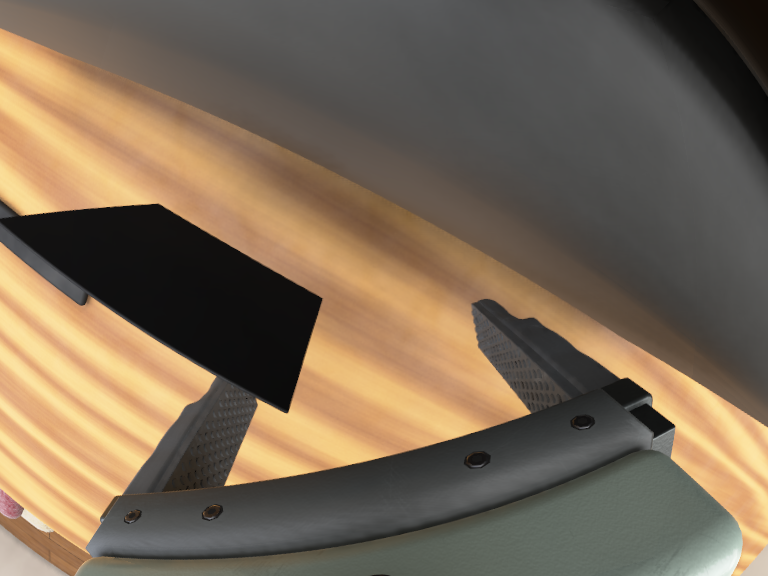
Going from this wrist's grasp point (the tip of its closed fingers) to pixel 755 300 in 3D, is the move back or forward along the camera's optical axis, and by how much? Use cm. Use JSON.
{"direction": "back", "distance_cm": 14.5}

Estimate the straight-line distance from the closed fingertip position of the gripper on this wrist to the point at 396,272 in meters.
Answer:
0.079

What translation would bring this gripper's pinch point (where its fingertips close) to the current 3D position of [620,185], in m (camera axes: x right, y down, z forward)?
(0.035, -0.043, -0.148)

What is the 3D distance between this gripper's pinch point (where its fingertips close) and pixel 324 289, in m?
0.075

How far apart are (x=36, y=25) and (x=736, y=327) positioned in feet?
0.525

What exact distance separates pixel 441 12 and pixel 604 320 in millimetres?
170

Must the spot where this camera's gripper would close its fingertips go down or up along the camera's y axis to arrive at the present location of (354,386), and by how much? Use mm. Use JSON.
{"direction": "down", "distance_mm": 34}

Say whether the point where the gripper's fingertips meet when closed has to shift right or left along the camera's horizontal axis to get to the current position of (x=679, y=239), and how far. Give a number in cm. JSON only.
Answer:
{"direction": "right", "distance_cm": 4.4}

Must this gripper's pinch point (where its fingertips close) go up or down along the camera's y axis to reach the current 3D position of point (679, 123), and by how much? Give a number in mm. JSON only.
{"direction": "up", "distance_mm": 47}

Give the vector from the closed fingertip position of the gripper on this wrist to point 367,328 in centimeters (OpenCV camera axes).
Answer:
(0.1, -0.7, 7.1)

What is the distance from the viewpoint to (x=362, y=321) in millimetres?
252

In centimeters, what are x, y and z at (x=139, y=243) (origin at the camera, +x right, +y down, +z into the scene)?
(-8.7, -1.6, 12.3)

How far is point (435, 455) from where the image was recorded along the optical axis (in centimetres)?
6.8

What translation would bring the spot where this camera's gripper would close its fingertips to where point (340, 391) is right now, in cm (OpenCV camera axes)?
(-1.8, 3.8, 8.0)

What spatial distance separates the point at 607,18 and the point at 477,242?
0.419 feet

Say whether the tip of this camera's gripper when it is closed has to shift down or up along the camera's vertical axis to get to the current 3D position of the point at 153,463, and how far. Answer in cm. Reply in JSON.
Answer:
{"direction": "down", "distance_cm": 2.2}

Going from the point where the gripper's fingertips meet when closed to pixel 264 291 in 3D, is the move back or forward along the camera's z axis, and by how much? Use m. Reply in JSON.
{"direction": "back", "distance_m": 0.027}

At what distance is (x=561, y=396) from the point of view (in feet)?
0.313

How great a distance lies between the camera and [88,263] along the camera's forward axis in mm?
89

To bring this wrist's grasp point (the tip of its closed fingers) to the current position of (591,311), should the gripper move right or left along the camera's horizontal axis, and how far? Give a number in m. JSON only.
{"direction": "right", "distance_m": 0.101}
